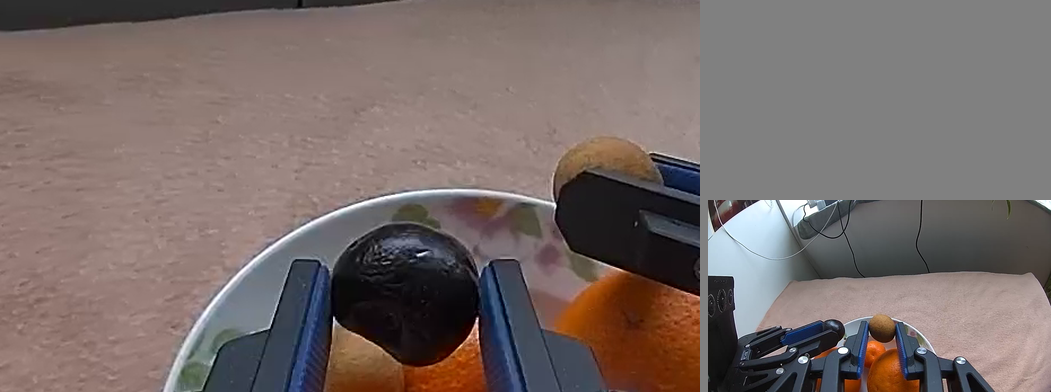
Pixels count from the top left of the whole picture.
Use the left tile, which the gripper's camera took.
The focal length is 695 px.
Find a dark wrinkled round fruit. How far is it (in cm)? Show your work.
Location: (404, 296)
Edges: (374, 344), (443, 233)
Size in pixels = sqrt((443 - 374)**2 + (344 - 233)**2) = 131 px
Actual size ~ 2.4 cm
Distance = focal length * actual size / size in pixels = 695 * 2.4 / 131 = 12.7 cm
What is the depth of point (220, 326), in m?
0.161
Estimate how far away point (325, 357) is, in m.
0.110
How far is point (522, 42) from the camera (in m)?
0.329
